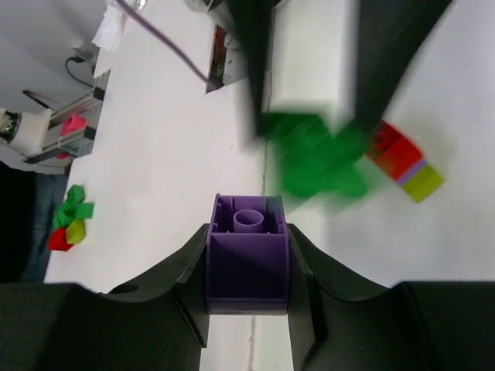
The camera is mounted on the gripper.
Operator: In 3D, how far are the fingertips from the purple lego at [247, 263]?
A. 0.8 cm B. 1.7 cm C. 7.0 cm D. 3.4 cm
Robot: D. 3.4 cm
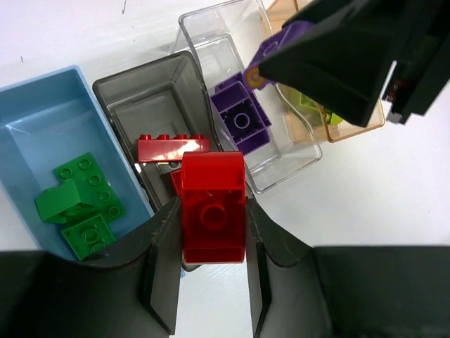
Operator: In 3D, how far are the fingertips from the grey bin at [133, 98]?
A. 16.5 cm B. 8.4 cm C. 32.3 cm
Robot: A. 16.5 cm
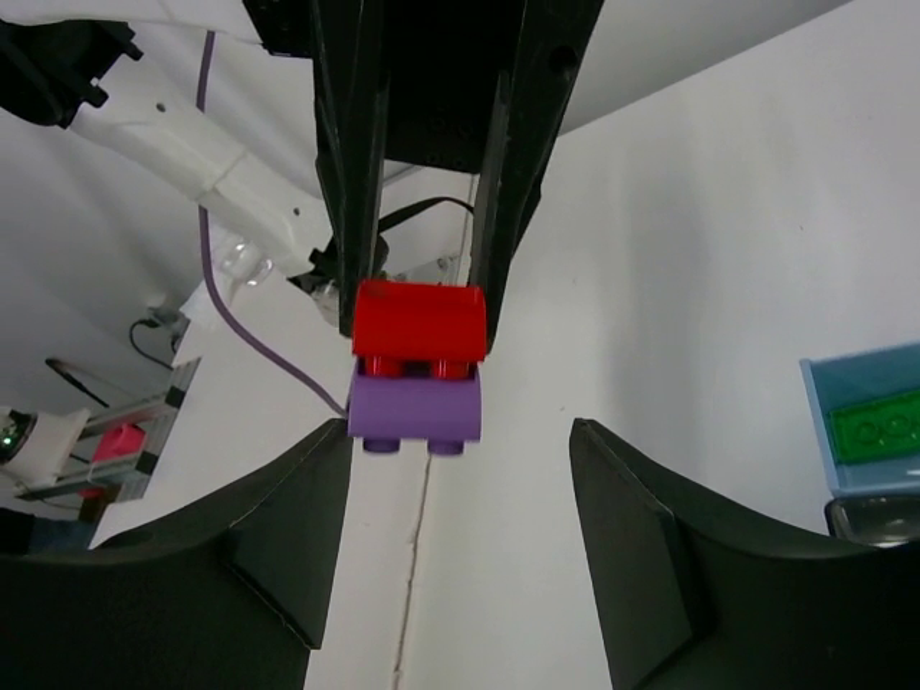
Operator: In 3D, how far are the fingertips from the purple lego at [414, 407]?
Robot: 2.2 cm
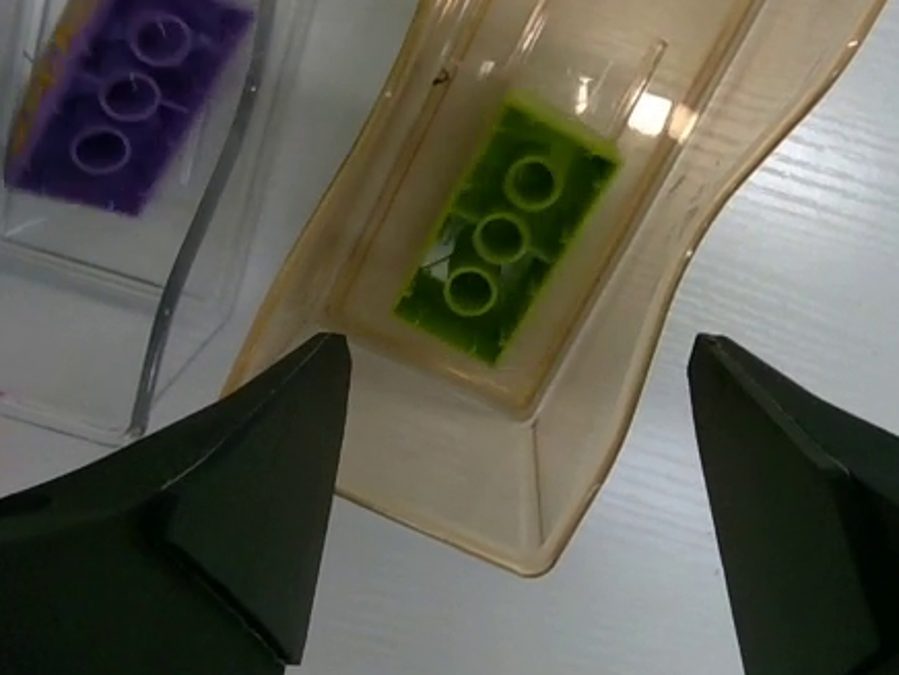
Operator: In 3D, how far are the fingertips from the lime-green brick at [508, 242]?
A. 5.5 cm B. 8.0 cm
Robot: A. 5.5 cm
